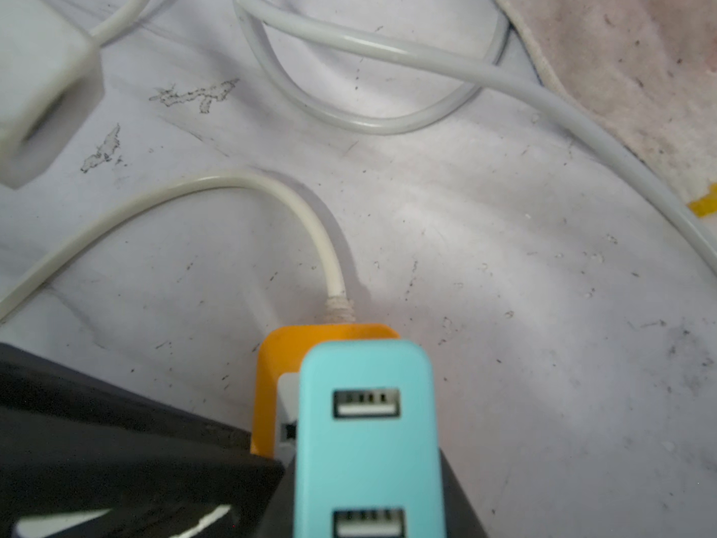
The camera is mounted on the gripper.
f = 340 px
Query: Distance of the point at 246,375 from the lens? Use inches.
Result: approx. 5.5 inches
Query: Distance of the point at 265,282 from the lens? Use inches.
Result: approx. 5.9 inches
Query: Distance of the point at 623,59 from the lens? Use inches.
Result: approx. 6.1 inches
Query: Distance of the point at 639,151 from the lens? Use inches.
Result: approx. 6.0 inches
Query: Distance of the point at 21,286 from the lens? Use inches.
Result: approx. 6.1 inches
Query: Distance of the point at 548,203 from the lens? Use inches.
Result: approx. 6.1 inches
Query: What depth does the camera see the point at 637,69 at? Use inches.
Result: approx. 6.1 inches
